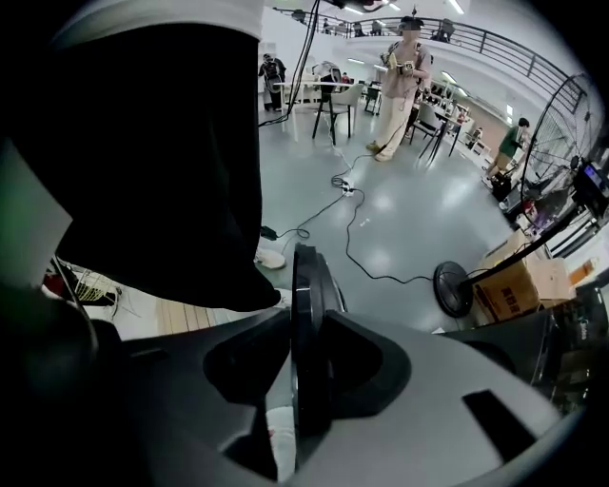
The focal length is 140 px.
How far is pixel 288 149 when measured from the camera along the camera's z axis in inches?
62.79

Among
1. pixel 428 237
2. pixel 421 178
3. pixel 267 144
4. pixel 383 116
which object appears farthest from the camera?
pixel 267 144

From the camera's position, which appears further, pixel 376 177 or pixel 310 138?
pixel 310 138

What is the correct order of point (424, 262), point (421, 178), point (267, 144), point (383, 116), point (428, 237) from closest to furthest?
point (424, 262) < point (428, 237) < point (383, 116) < point (421, 178) < point (267, 144)

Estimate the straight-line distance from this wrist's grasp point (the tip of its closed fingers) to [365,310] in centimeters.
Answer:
77.7

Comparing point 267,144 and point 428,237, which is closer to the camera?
point 428,237

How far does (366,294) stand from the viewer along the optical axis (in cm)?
77.3

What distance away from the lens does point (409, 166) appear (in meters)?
1.512

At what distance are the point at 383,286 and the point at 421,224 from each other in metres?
0.697

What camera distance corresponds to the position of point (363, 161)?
148.4cm

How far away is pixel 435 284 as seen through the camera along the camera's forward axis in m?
0.759

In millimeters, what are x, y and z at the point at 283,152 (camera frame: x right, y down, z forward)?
(-297, -1070, 1556)

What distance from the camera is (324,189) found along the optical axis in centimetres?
120.4

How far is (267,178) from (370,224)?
3.328 feet

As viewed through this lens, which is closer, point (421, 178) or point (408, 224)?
point (408, 224)

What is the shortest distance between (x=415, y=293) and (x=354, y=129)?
2590 mm

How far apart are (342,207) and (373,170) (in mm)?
730

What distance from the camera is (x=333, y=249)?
0.917 metres

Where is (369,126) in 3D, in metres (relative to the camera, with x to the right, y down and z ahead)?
(1.185, -2.207, 2.210)

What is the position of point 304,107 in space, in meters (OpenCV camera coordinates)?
(-0.089, -3.092, 2.617)

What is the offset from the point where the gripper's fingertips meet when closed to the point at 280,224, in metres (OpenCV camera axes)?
(-0.190, -0.173, 0.905)

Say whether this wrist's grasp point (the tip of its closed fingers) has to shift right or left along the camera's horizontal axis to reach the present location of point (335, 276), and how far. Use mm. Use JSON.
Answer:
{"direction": "right", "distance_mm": 170}

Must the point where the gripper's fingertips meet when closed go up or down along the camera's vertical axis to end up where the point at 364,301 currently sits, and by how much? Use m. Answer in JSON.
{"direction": "down", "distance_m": 0.289}

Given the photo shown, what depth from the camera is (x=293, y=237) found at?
0.962m

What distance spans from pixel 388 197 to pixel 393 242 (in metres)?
0.486

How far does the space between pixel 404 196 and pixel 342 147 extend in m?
1.011

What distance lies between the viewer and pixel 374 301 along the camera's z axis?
2.466 feet
